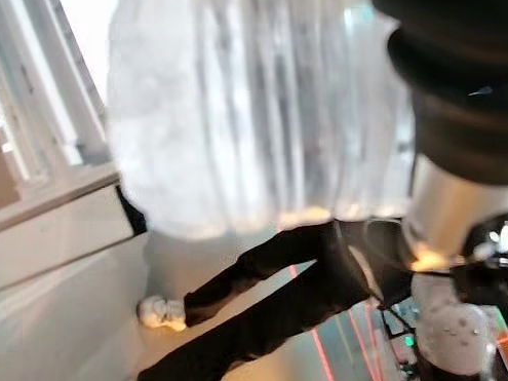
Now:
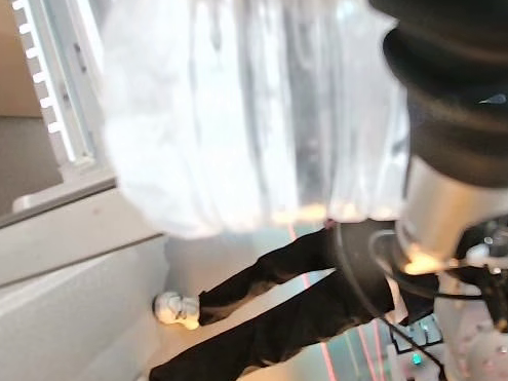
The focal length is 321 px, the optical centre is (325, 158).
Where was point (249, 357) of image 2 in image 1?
[235, 353]
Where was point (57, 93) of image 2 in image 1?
[7, 114]
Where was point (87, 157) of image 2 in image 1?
[41, 175]
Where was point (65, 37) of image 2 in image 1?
[11, 60]
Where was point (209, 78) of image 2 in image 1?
moved
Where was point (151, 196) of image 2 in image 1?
moved
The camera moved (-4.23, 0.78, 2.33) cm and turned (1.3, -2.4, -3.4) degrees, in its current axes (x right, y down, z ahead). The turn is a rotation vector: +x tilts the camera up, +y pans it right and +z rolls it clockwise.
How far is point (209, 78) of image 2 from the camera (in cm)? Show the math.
Match in image 1: it moved, so can't triangulate
Depth ≈ 8.6 cm
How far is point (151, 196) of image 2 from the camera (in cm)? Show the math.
Match in image 1: it moved, so can't triangulate
Depth ≈ 9.7 cm
